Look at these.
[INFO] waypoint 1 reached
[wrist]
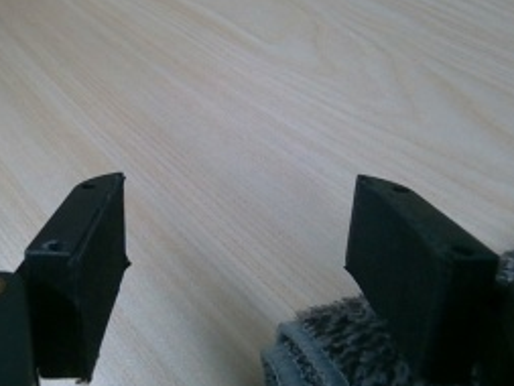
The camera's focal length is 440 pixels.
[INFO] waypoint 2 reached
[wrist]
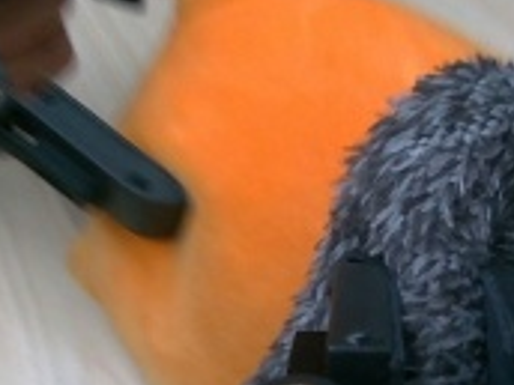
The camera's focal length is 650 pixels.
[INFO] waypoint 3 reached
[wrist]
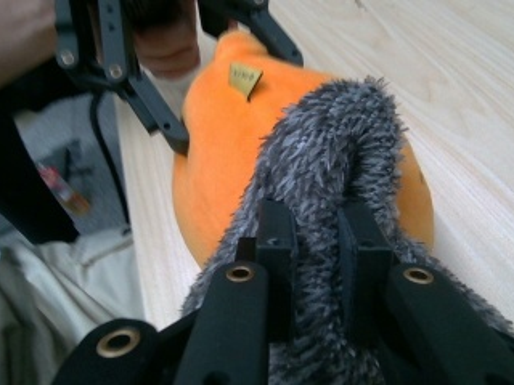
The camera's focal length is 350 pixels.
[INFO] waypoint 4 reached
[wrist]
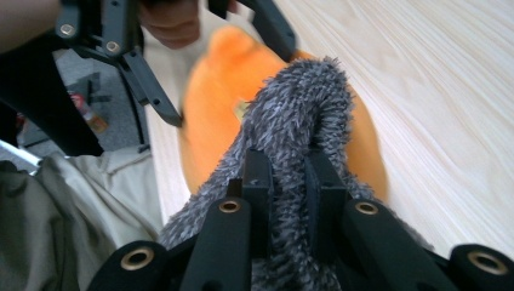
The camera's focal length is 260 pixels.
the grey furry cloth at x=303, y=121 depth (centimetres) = 9.0
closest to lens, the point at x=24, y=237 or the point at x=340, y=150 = point at x=340, y=150
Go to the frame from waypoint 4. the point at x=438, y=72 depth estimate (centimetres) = 24.3
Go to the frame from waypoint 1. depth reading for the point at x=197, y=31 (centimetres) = 20.7
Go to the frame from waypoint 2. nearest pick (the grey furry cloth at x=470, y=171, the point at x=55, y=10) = grey furry cloth at x=470, y=171
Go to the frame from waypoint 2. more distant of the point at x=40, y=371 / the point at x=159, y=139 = point at x=40, y=371
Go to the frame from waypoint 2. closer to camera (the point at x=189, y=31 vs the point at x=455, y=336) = point at x=455, y=336
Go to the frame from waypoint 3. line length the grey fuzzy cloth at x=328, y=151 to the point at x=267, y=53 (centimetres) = 9.9
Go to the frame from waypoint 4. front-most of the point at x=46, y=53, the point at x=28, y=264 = point at x=28, y=264
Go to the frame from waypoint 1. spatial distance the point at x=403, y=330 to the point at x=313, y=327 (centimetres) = 3.3
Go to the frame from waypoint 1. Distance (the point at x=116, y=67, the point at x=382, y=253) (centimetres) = 15.6
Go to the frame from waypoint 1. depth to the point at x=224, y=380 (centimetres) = 13.0
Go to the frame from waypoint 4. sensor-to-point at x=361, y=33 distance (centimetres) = 28.4
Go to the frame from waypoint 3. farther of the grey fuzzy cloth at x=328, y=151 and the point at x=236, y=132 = point at x=236, y=132
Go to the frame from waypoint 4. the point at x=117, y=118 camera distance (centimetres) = 118.1
